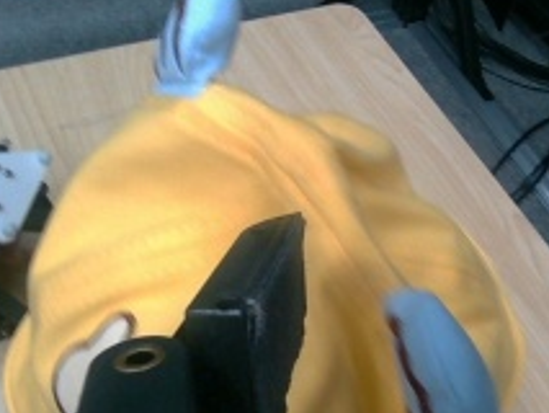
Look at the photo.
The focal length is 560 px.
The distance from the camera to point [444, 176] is 51.9 cm.
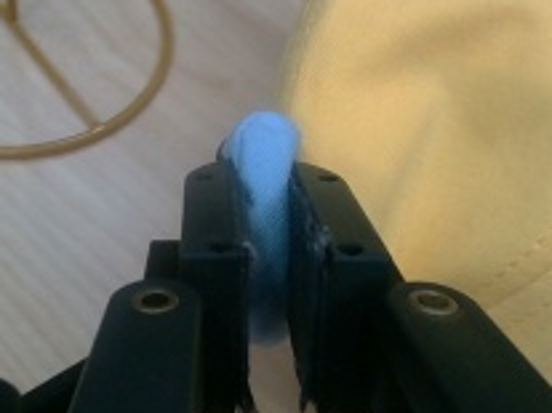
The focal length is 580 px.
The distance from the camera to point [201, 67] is 29.6 cm.
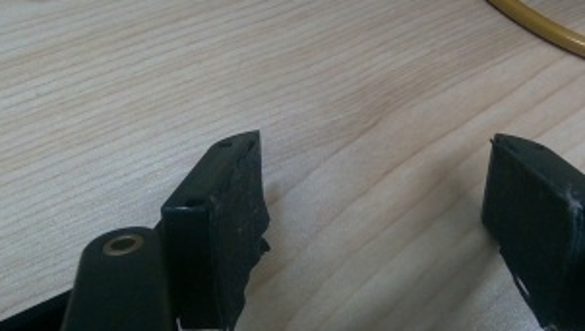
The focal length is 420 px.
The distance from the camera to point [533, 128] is 11.3 cm.
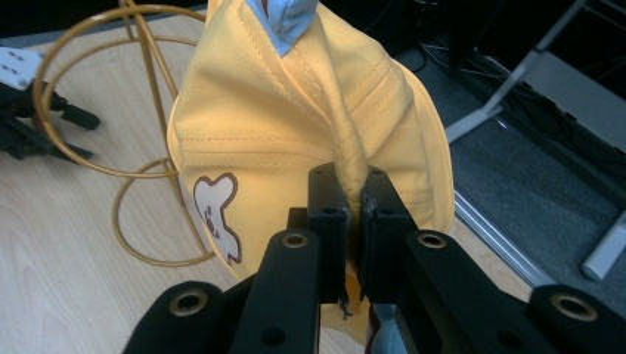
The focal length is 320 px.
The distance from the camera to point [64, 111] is 41.8 cm.
